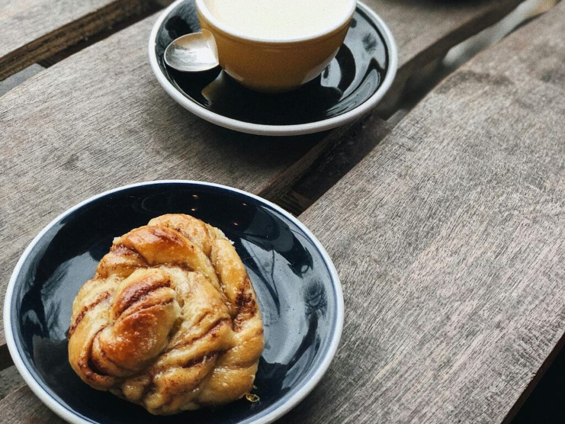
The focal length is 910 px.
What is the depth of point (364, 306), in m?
0.48
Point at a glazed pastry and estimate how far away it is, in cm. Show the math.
Location: (168, 319)
Opposite edges: (138, 402), (204, 222)
Span in pixels = sqrt((204 - 138)**2 + (402 - 222)**2) = 192 px
Actual span ~ 8.8 cm
Depth = focal length * actual span / span in pixels = 910 * 8.8 / 192 = 41.7 cm
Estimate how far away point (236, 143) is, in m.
0.56
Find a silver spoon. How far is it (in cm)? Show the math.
Location: (192, 52)
Opposite edges: (164, 57), (217, 48)
Span in pixels = sqrt((217 - 164)**2 + (57 - 48)**2) = 54 px
Actual span ~ 3.4 cm
Depth = focal length * actual span / span in pixels = 910 * 3.4 / 54 = 57.3 cm
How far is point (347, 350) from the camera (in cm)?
46.7
